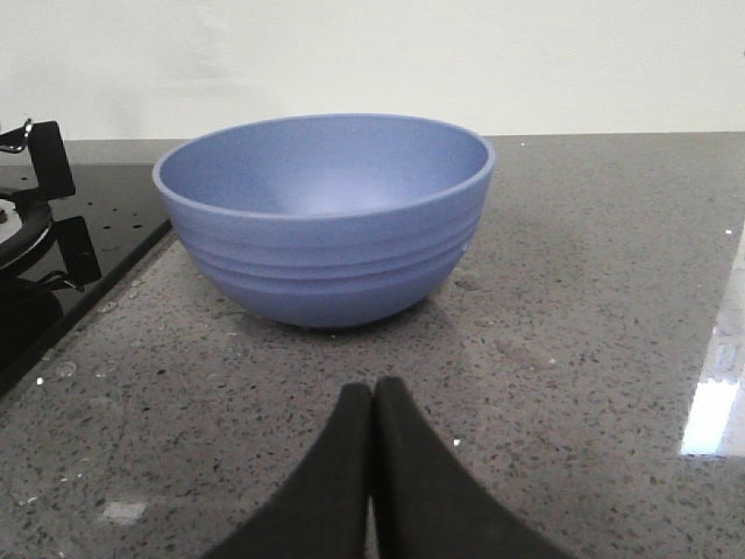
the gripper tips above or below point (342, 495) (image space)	above
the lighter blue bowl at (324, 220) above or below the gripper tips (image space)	above
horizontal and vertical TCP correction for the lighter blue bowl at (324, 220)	17 millimetres to the left, 19 millimetres up
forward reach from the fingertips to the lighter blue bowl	85 millimetres
